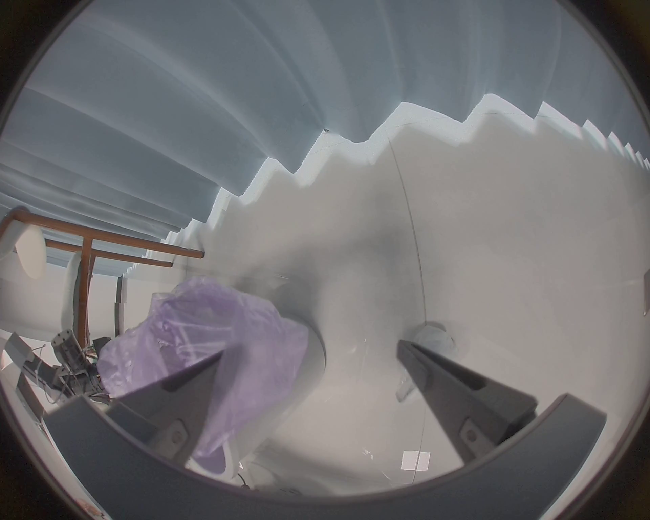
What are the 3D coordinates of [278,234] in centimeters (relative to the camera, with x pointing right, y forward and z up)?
(-10.5, 40.1, 6.3)

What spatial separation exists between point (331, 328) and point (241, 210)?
0.414 m

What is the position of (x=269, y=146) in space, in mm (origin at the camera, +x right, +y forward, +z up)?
(-102, 289, 218)

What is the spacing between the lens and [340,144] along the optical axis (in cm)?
36.7

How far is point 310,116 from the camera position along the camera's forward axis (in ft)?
0.952

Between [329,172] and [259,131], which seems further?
[329,172]

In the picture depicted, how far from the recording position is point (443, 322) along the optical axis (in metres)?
0.232

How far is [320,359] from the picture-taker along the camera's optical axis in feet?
0.946

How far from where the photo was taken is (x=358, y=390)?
10.56 inches

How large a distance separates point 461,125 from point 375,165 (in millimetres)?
221

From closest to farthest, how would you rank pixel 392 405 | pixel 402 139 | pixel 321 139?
pixel 392 405 → pixel 402 139 → pixel 321 139

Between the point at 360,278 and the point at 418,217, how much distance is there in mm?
148

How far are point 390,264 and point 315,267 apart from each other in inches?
5.73

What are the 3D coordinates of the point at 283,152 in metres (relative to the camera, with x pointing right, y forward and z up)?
(-0.082, 0.316, 0.221)

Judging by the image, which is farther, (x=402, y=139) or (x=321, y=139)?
(x=321, y=139)

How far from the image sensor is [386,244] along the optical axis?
11.66 inches

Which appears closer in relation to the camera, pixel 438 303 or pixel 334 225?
pixel 438 303

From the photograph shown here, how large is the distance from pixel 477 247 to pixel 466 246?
0.063 feet

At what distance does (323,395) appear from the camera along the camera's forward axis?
292mm

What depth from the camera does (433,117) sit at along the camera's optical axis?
0.283 metres

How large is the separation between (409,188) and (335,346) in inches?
12.67

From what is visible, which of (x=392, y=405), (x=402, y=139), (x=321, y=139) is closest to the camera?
(x=392, y=405)

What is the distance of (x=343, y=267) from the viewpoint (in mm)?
324
